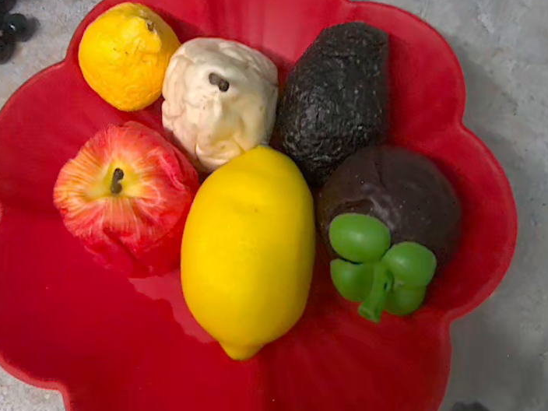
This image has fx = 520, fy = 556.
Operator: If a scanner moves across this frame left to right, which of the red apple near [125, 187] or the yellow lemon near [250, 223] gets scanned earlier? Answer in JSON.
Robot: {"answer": "the red apple"}
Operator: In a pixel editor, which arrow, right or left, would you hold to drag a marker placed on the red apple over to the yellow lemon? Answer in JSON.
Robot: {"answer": "right"}
